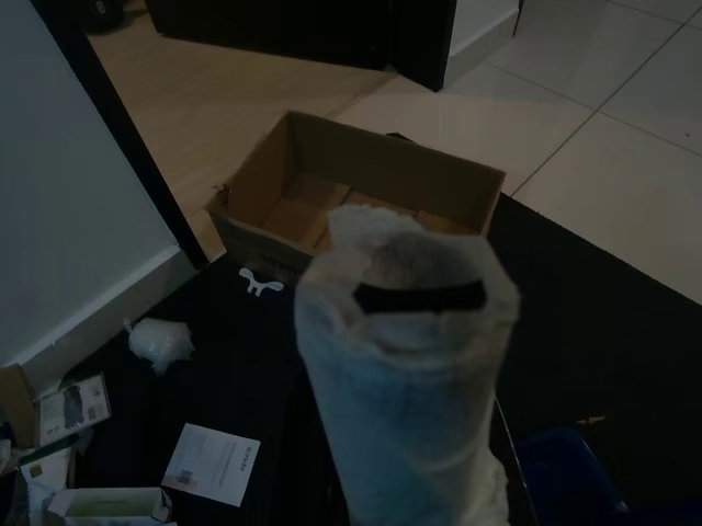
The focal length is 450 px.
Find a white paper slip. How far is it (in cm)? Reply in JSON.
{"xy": [211, 466], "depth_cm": 66.1}
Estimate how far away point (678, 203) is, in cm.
101.8
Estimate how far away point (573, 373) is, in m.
0.730
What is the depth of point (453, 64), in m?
1.316
